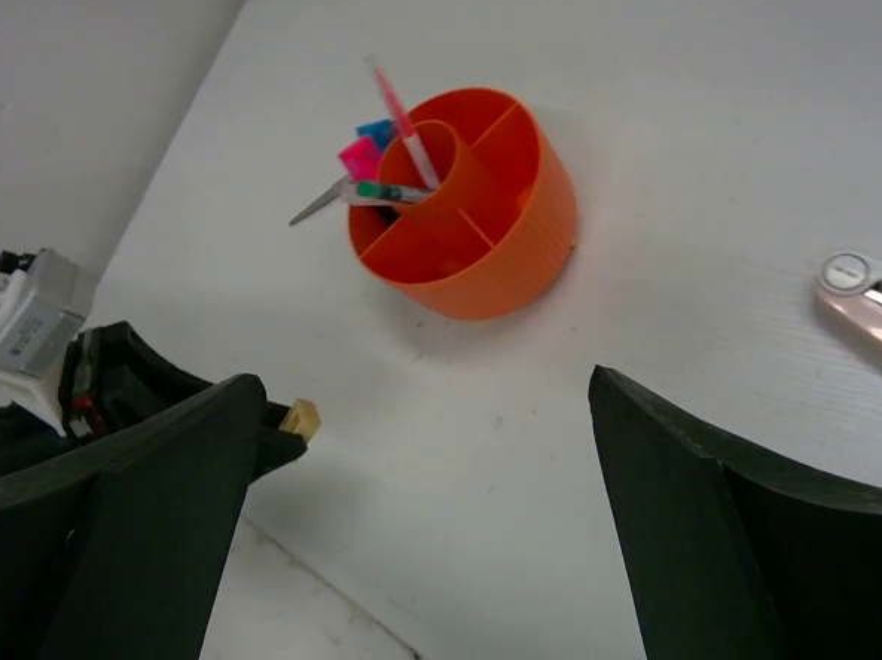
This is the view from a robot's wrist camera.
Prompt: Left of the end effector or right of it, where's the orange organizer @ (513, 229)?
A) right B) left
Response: A

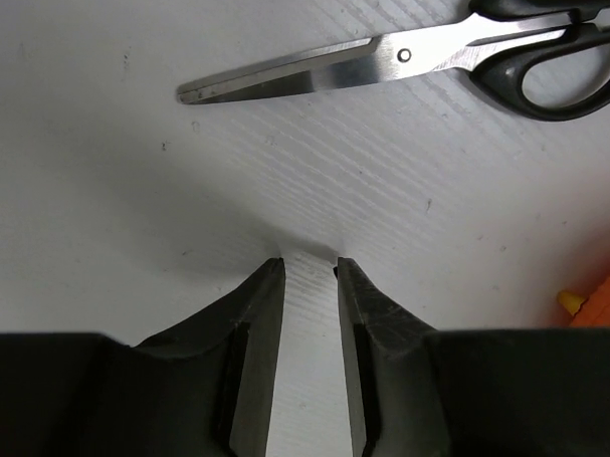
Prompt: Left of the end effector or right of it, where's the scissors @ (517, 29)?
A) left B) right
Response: B

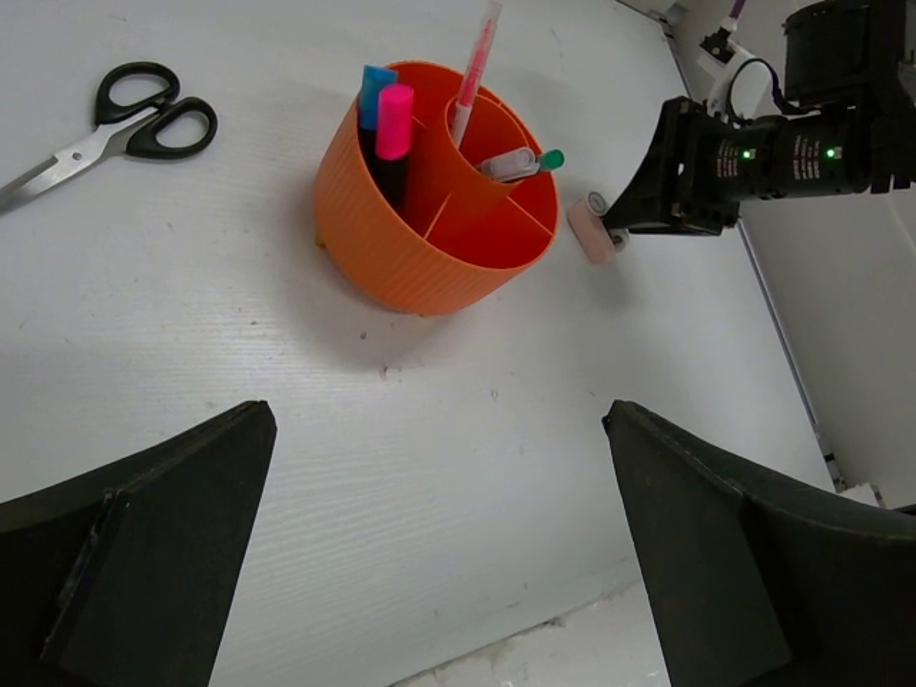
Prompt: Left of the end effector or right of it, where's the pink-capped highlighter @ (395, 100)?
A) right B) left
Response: B

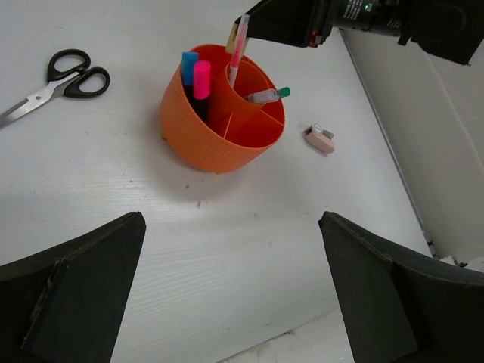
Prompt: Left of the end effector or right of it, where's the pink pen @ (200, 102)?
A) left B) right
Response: A

